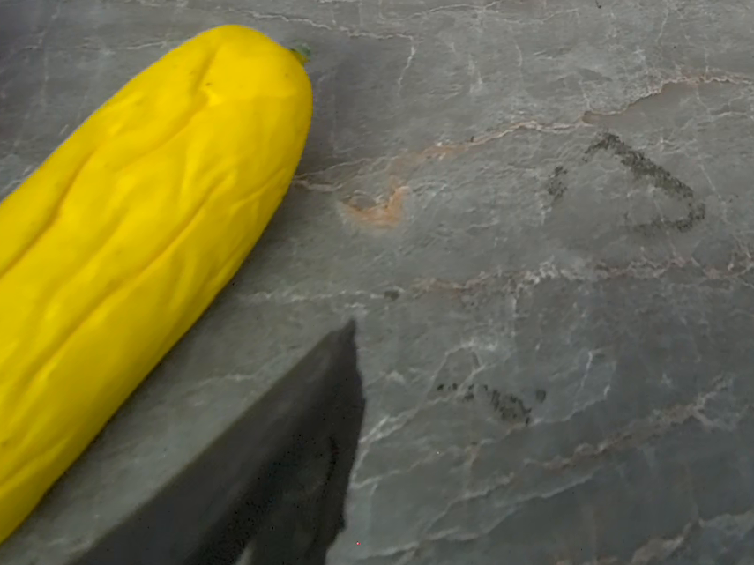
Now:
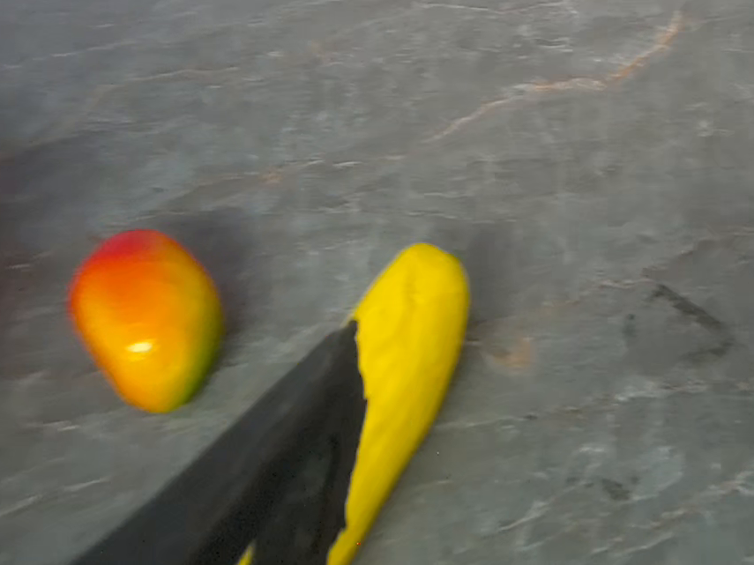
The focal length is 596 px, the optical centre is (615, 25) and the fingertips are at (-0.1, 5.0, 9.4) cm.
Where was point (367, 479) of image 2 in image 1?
[82, 360]
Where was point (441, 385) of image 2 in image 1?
[244, 233]
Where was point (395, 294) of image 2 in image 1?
[173, 83]
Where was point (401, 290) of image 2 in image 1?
[186, 79]
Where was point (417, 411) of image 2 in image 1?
[191, 264]
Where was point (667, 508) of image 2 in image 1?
[585, 438]
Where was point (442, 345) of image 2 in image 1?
[249, 171]
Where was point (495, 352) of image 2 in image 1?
[352, 201]
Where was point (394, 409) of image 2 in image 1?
[142, 255]
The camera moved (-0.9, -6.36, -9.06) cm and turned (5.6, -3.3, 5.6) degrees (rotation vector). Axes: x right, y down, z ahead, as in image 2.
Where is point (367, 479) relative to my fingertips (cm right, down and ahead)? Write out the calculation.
In image 1: (82, 360)
Lens distortion: small
Corrected for the turn = (82, 360) rotated by (-5.6, 3.3, -5.6) degrees = (147, 474)
Disparity in x = 147 - 367 = -220 px
Pixels from centre = 147 - 615 = -468 px
Depth = (focal length * move right - pixels from centre * move ahead) / disparity = (596 * (-0.9) - (-468) * (-9.06)) / (-220) = (-536.4 - 4240.08) / (-220) = -4776.48 / (-220) = 21.7 cm
Right of the camera: about -9.1 cm
Down from the camera: about 15.6 cm
Offset = (right, down, depth) - fingertips = (-9.1, 15.6, 21.7) - (-0.1, 5.0, 9.4) = (-9.0, 10.6, 12.3) cm
Between the fingers? no
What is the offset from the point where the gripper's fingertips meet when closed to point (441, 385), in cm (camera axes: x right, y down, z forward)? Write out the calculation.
In image 1: (244, 233)
Lens distortion: small
Corrected for the turn = (244, 233) rotated by (-5.6, 3.3, -5.6) degrees = (300, 327)
Disparity in x = 300 - 441 = -141 px
Pixels from centre = 300 - 615 = -315 px
Depth = (focal length * move right - pixels from centre * move ahead) / disparity = (596 * (-0.9) - (-315) * (-9.06)) / (-141) = (-536.4 - 2853.9) / (-141) = -3390.3 / (-141) = 24.0 cm
Right of the camera: about -7.0 cm
Down from the camera: about 13.6 cm
Offset = (right, down, depth) - fingertips = (-7.0, 13.6, 24.0) - (-0.1, 5.0, 9.4) = (-6.9, 8.6, 14.6) cm
Between the fingers? no
